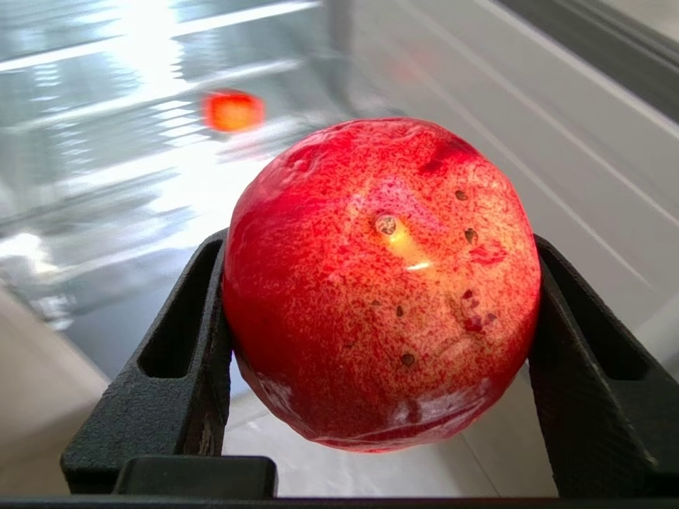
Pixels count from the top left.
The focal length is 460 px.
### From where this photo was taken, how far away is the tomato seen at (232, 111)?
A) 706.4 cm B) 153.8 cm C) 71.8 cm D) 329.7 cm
C

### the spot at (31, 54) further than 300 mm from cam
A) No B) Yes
B

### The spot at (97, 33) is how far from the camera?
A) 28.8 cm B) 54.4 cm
B

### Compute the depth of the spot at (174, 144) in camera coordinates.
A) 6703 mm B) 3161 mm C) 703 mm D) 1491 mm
C

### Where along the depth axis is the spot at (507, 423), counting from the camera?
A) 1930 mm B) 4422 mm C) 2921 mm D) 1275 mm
D

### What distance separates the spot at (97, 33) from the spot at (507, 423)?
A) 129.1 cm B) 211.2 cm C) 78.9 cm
A

